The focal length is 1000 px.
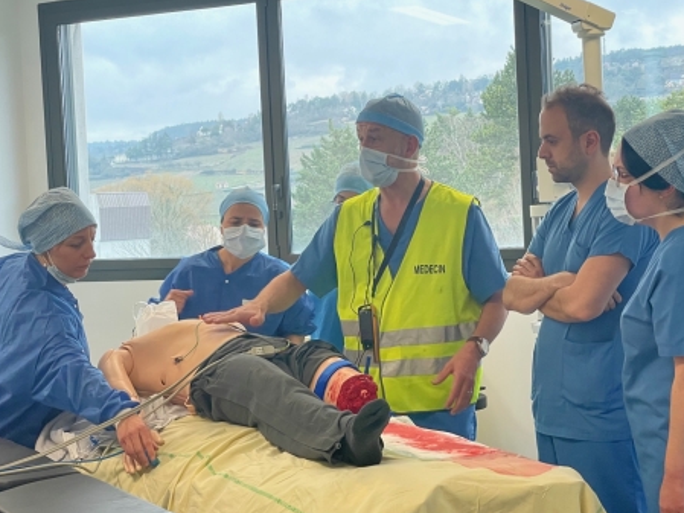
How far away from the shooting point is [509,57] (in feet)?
14.5

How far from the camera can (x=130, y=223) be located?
541cm

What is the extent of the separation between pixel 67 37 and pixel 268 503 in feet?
13.7

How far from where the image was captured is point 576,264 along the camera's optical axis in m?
2.36

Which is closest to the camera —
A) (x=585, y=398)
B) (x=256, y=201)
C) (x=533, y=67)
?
(x=585, y=398)

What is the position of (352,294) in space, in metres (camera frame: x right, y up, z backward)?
(0.03, -0.10, -2.69)

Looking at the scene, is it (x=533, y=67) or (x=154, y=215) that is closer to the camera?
(x=533, y=67)

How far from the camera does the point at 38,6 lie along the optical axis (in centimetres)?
543

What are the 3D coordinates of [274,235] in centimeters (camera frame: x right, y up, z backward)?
(-33, 11, -496)

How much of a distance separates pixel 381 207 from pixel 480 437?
6.73 feet

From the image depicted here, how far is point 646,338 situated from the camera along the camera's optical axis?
198 cm

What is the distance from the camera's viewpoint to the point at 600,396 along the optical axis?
2.28 meters

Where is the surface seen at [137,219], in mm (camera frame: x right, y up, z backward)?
(-1092, 196, -5390)

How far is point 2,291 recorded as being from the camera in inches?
102

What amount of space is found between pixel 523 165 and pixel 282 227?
1.25 metres

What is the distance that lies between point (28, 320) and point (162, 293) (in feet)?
3.37

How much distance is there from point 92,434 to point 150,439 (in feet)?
0.57

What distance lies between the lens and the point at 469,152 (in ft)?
14.9

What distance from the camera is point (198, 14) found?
16.9 ft

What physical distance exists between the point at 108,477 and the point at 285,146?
2829 millimetres

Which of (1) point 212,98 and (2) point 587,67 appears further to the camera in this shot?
(1) point 212,98

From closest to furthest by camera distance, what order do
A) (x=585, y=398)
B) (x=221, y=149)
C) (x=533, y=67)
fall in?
(x=585, y=398) → (x=533, y=67) → (x=221, y=149)

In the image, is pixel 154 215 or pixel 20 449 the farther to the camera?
pixel 154 215
